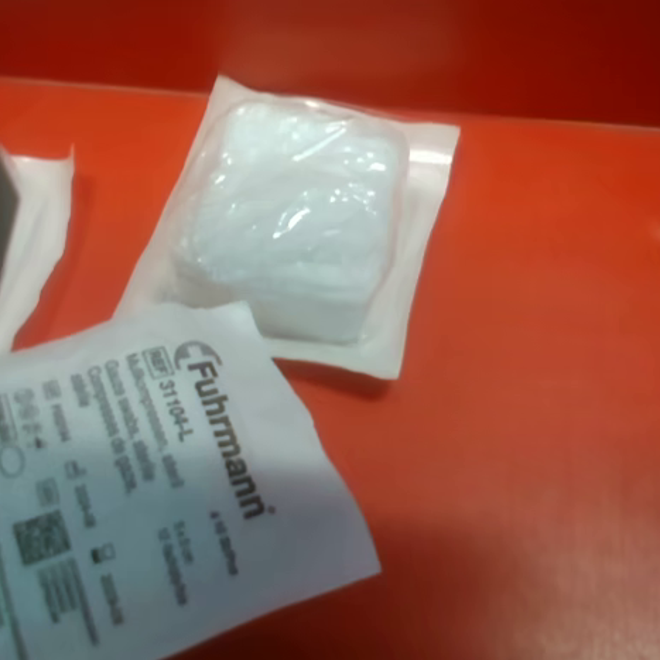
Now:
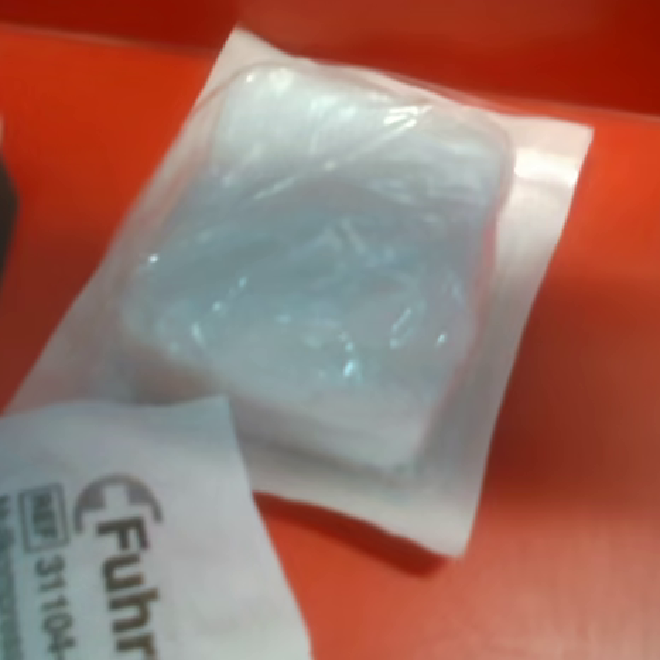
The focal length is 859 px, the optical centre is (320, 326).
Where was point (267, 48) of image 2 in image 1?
[242, 89]
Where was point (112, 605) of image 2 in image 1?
[203, 403]
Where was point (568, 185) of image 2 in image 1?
[446, 164]
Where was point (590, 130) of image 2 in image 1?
[458, 129]
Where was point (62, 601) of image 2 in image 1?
[177, 401]
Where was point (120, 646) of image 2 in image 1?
[211, 422]
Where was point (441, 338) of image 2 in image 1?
[372, 254]
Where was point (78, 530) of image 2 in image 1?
[178, 368]
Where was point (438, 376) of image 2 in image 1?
[372, 277]
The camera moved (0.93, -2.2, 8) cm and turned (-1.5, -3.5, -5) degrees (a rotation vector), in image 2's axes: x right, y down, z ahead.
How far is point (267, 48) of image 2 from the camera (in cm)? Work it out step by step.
Same point in image 1: (242, 89)
Lens distortion: small
Corrected for the turn = (242, 89) rotated by (1.5, 3.5, 5) degrees = (316, 62)
Shift in x = 316 - 267 = 49 px
Pixels from centre = 316 - 320 = -4 px
Depth = (focal length * move right - pixels from centre * move ahead) / shift = (859 * 0.93 - (-4) * 8) / 49 = (798.87 - (-32)) / 49 = 830.87 / 49 = 17.0 cm
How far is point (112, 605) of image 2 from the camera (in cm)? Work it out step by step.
Same point in image 1: (203, 403)
Lens distortion: small
Corrected for the turn = (203, 403) rotated by (1.5, 3.5, 5) degrees = (251, 372)
Shift in y = 372 - 605 = -233 px
Pixels from centre = 372 - 326 = 46 px
Depth = (focal length * move down - pixels from centre * move ahead) / shift = (859 * (-2.2) - 46 * 8) / (-233) = (-1889.8 - 368) / (-233) = -2257.8 / (-233) = 9.7 cm
